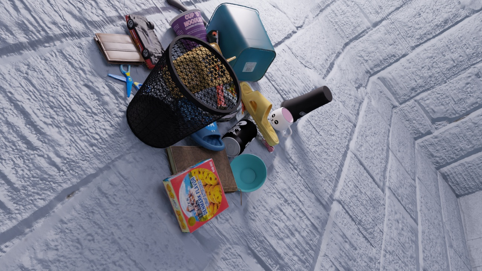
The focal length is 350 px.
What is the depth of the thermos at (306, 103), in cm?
147.5
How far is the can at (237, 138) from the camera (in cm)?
113.6
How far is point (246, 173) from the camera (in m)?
1.061
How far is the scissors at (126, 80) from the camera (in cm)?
96.5
